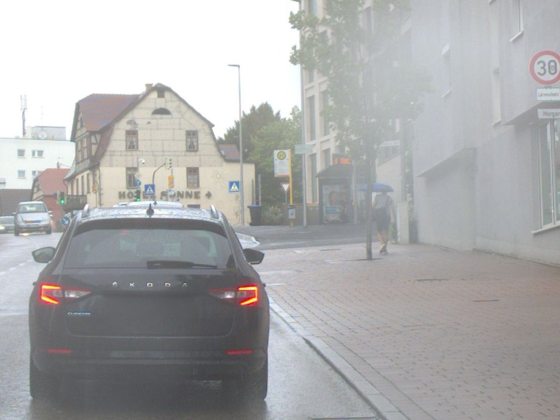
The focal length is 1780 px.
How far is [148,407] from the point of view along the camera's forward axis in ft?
39.7

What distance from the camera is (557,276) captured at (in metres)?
31.3

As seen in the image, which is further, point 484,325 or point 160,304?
point 484,325

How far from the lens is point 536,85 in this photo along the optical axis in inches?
1406

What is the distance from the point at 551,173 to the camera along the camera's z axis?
36.2 metres

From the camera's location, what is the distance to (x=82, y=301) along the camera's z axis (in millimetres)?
12133

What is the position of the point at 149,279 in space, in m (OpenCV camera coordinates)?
(-0.89, 0.47, 12.16)

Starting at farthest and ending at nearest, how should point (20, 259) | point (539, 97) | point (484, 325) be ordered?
point (539, 97), point (484, 325), point (20, 259)

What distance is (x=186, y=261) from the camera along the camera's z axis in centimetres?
1219

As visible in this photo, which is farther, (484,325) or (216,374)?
(484,325)

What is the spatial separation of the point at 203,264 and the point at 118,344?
2.61ft

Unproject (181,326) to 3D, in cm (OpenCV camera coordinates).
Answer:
(-67, 79, 1213)

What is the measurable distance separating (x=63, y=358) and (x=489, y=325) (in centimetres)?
964

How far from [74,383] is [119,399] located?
35 cm

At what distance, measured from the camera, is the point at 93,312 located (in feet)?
39.7

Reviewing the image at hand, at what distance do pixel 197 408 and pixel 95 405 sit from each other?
0.71m

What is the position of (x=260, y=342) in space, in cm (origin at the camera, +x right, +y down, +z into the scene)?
(-14, 90, 1222)

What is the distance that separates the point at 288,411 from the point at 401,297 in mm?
15512

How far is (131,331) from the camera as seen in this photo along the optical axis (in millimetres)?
12119

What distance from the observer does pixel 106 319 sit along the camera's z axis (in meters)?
12.1

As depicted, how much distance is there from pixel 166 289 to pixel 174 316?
0.20 meters

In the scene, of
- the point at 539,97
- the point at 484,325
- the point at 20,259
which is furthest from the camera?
the point at 539,97
